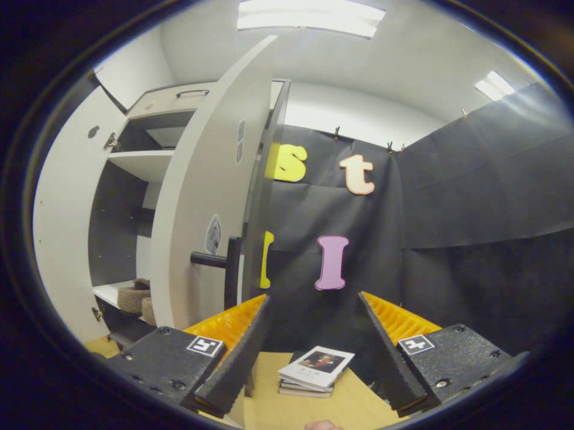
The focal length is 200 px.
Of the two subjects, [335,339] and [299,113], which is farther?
[299,113]

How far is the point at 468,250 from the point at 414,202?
1.296 feet

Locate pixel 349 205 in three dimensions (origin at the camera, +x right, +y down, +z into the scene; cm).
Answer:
(29.5, -5.1, 87.2)

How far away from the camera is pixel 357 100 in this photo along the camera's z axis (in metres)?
1.122

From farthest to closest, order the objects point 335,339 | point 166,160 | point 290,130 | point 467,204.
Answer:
point 290,130 > point 335,339 > point 467,204 > point 166,160

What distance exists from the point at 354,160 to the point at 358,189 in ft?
0.607

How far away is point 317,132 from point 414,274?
994 mm

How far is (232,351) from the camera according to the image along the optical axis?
70mm

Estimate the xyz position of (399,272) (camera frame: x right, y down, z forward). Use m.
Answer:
(0.559, 0.328, 0.803)

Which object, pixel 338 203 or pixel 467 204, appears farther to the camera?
pixel 338 203

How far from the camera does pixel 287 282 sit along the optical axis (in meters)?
0.794

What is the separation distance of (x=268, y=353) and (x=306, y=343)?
0.217m

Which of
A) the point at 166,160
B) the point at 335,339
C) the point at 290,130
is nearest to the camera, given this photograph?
the point at 166,160

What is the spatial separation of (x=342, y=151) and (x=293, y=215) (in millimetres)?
492

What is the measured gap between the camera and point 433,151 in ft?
2.239

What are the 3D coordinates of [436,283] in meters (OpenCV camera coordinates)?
(0.658, 0.348, 0.604)

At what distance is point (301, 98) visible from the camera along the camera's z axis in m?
1.097

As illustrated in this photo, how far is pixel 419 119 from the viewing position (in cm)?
112.5

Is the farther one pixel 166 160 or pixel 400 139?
pixel 400 139

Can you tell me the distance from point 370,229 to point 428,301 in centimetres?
51.7

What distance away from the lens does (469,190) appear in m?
0.497

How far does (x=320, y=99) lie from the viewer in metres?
1.101

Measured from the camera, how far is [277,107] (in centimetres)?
38.3
